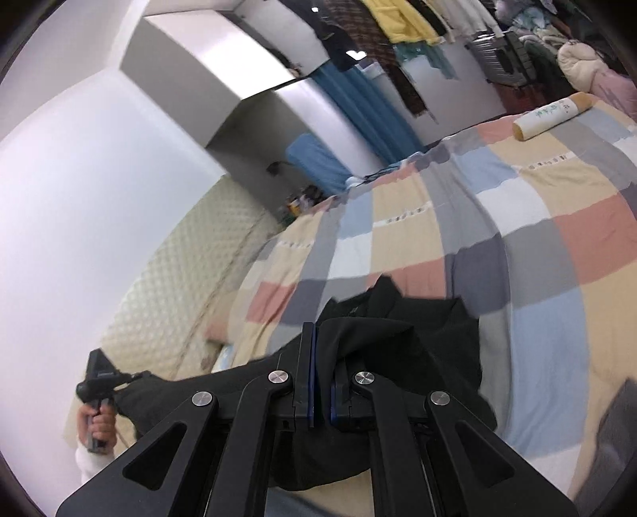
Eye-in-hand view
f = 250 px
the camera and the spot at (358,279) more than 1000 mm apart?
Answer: no
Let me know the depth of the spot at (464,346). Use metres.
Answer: Roughly 0.299 m.
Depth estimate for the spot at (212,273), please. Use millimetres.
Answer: Around 1147 mm.
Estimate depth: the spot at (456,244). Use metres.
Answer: Approximately 0.505 m.
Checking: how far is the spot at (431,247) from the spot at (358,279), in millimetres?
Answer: Straight line: 235 mm.
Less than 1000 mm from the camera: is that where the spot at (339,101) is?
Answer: no
